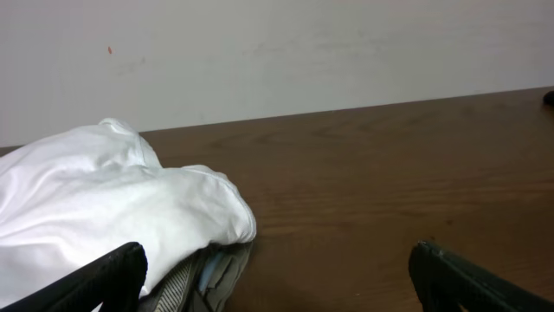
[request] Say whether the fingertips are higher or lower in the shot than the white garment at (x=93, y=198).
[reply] The fingertips are lower in the shot.
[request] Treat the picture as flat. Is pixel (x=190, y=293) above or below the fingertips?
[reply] In the picture, pixel (x=190, y=293) is below the fingertips.
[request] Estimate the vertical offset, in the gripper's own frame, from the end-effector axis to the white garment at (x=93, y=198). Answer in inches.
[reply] Shift 2.1 in down.
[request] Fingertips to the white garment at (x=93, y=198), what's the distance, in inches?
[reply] 7.5 in from the fingertips.
